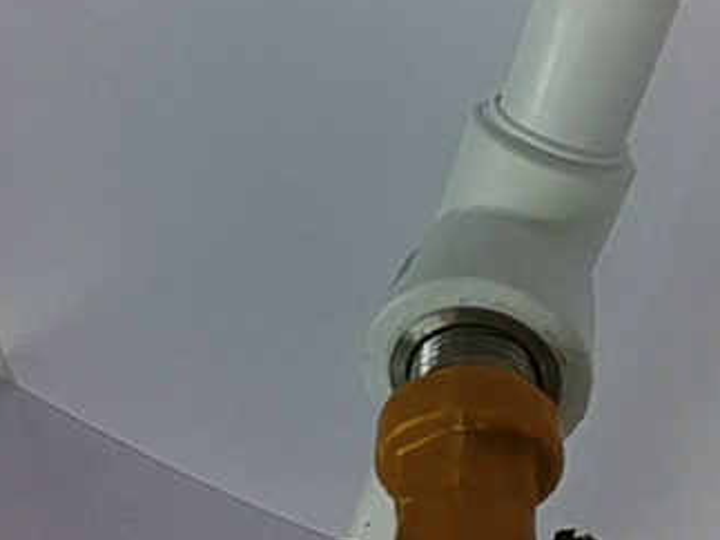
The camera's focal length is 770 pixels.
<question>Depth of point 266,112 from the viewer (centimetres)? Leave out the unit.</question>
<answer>47.0</answer>
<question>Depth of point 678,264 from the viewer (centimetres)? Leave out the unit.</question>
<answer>42.3</answer>
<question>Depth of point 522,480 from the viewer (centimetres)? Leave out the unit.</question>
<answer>9.7</answer>
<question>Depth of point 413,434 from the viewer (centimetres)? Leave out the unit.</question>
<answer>10.3</answer>
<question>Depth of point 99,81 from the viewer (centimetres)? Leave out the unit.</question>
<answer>51.4</answer>
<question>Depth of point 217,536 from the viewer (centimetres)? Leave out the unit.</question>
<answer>88.0</answer>
